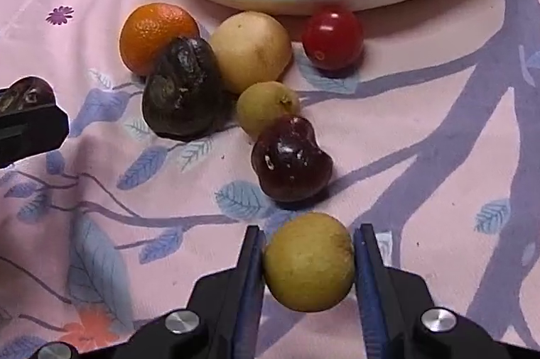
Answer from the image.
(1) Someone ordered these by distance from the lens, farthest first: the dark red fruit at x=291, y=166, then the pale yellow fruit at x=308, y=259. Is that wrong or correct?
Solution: correct
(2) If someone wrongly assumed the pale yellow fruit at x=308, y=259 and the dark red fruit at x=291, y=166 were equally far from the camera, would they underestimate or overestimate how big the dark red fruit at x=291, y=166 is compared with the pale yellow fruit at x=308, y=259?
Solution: underestimate
